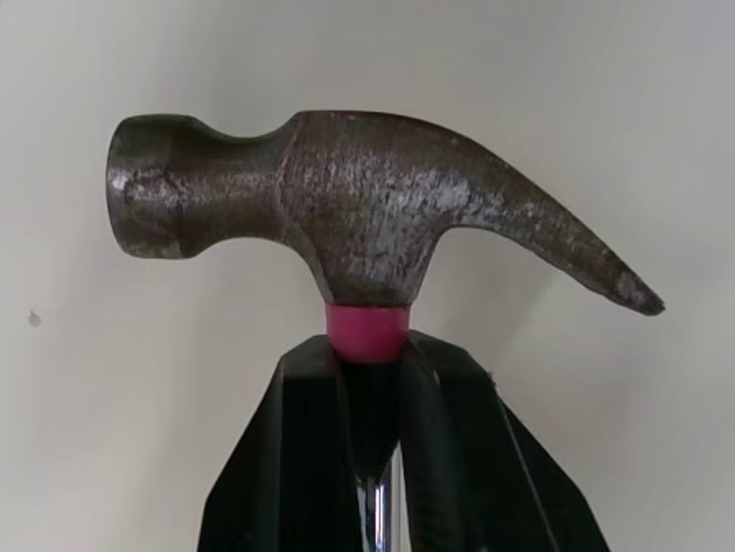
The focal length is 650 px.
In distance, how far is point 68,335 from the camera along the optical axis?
0.145 m

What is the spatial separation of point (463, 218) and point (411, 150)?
0.44 inches

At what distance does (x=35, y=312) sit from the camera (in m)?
0.148

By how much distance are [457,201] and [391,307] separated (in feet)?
0.054

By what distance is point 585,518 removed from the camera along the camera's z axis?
0.220 feet

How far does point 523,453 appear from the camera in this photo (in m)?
0.072

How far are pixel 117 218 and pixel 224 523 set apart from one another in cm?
4.3

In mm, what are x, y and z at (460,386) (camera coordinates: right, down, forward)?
(11, 13, 75)

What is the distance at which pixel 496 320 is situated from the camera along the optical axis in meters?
0.129

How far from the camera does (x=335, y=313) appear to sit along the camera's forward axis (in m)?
0.088

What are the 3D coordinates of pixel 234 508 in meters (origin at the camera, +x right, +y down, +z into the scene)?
(-0.014, 0.024, 0.066)

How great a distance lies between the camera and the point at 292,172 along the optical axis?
83 mm

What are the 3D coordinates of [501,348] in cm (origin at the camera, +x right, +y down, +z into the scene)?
(2.6, 1.4, 12.9)

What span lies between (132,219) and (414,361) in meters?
0.041

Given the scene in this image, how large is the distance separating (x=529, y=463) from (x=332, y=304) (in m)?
0.033

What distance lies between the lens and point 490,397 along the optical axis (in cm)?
7.5

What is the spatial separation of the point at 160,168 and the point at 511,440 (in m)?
0.054

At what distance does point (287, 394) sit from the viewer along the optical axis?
0.075 meters
